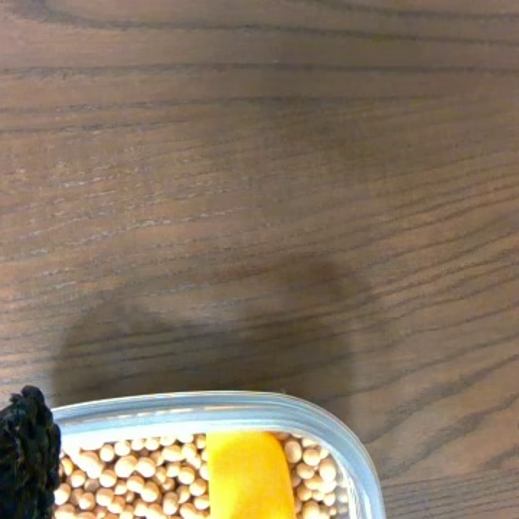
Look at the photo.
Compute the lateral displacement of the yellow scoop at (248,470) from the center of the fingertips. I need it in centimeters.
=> left by 1.0 centimetres
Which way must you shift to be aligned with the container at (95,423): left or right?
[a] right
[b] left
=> b
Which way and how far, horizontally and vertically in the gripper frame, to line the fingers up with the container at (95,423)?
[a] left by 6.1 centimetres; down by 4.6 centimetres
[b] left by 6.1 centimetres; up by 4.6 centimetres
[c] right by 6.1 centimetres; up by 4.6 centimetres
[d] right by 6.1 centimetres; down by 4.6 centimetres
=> a
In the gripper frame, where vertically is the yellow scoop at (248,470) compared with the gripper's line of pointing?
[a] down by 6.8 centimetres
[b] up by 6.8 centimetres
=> a
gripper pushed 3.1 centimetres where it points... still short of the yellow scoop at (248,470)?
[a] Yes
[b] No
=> a
